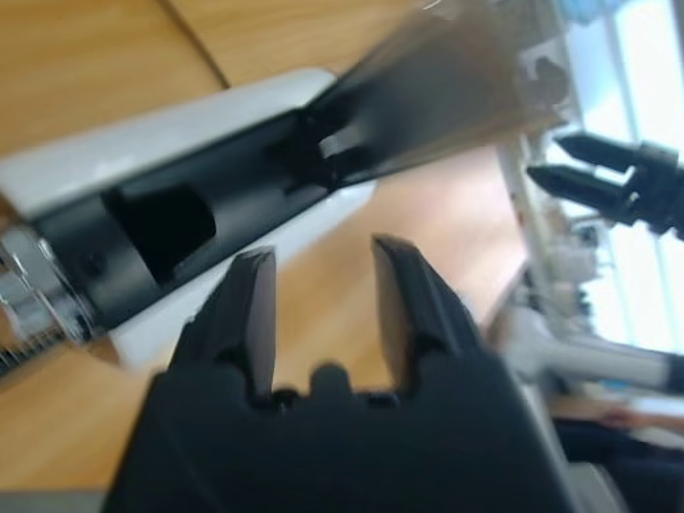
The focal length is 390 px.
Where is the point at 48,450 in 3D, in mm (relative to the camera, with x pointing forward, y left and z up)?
(285, 229, -151)

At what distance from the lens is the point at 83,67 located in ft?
1.085

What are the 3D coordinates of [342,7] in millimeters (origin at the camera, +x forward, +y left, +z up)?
(566, 1, 348)

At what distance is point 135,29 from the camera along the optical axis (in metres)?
0.364

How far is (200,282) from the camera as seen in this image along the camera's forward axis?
0.560ft

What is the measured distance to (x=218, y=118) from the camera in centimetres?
18.8

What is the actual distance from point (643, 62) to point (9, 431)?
78.14 inches

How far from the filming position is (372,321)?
21.62 inches

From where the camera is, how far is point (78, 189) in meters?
0.143

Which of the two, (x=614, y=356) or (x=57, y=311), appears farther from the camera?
(x=614, y=356)

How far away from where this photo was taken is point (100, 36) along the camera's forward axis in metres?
0.343

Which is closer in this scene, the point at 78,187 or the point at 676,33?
the point at 78,187

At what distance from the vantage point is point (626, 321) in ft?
6.051

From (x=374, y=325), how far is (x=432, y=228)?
0.217m

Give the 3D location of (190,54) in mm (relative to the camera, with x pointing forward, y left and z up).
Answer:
(401, 154, 204)

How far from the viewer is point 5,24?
0.963 ft

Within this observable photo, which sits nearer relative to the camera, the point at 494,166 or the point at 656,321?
the point at 494,166

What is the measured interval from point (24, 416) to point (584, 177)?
464mm

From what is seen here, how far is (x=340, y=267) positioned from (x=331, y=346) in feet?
0.342

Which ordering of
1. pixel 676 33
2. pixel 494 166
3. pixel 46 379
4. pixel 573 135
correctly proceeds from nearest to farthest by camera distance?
pixel 46 379, pixel 573 135, pixel 494 166, pixel 676 33

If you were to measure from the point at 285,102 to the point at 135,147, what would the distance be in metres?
0.084

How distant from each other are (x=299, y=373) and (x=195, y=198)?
32.9cm

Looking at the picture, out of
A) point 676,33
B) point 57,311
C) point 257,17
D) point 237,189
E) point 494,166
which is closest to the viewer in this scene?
point 57,311
